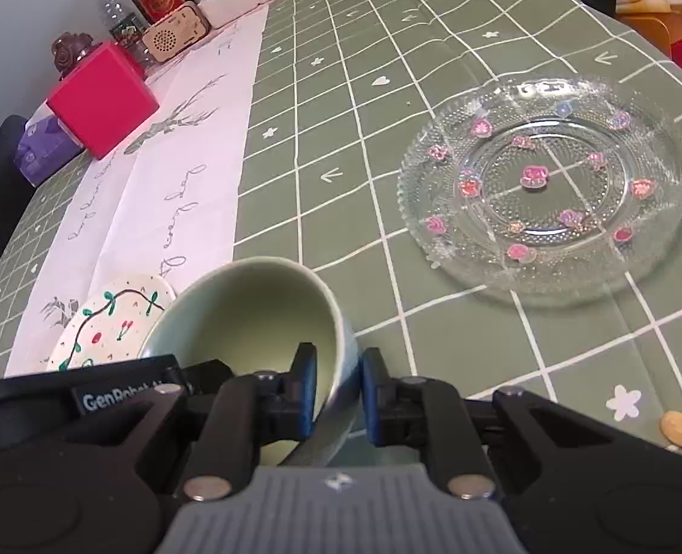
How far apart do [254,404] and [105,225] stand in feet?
1.300

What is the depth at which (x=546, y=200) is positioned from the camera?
20.0 centimetres

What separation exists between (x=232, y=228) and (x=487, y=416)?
0.247 metres

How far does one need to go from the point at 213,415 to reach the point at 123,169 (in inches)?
19.03

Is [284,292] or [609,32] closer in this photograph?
[284,292]

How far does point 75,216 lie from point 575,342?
52.8 cm

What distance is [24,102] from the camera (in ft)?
2.671

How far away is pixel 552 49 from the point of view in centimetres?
25.8

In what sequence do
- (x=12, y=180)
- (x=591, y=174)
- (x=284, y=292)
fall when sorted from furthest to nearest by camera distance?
(x=12, y=180) → (x=591, y=174) → (x=284, y=292)

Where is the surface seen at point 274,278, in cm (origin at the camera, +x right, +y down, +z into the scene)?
(-2.5, 0.1, 16.7)

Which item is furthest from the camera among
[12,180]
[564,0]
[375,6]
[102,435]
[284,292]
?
[12,180]

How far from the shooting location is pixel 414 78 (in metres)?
0.310

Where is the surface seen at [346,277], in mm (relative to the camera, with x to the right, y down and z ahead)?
(3, 0, 230)

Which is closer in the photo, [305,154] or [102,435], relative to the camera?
[102,435]

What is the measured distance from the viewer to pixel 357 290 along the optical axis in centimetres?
22.2

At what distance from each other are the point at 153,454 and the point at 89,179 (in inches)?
22.60

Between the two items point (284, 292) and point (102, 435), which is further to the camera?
point (284, 292)

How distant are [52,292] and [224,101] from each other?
10.70 inches

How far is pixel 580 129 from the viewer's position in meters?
0.212

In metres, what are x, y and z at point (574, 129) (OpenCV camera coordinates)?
(0.129, -0.079, 0.214)

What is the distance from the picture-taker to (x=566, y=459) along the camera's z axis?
0.061m

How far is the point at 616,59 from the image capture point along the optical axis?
22.4 centimetres

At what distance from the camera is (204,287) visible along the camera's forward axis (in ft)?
0.568
